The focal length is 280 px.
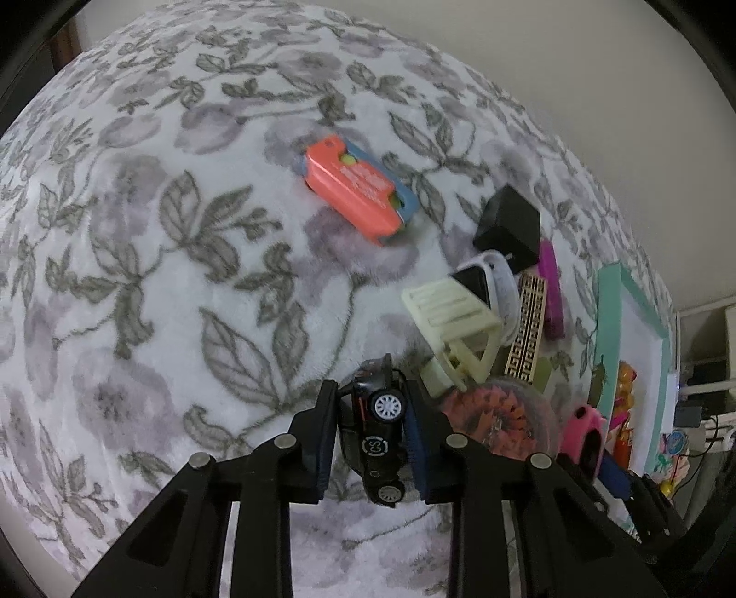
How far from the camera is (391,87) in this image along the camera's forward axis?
19.0cm

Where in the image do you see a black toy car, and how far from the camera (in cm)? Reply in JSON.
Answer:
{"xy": [380, 428], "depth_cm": 9.7}

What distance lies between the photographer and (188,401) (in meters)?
0.113

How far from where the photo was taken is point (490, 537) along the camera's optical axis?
42 mm

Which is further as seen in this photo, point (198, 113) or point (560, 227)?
point (560, 227)

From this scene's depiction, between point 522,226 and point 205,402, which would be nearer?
point 205,402

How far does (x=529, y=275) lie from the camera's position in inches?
6.86

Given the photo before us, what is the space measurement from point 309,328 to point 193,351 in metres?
0.060

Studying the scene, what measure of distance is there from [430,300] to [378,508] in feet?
0.377

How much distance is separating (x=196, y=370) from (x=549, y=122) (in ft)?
1.560

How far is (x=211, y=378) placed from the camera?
0.119 metres

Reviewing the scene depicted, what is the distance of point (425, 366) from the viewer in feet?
0.487

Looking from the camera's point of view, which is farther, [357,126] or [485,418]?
[357,126]

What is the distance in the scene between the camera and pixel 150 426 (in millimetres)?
104

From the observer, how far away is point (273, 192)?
144 mm

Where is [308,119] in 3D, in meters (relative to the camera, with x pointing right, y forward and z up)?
(-0.041, 0.160, 0.137)

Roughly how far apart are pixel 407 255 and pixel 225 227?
104 millimetres

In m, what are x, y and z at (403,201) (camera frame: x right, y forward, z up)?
(0.020, 0.146, 0.064)
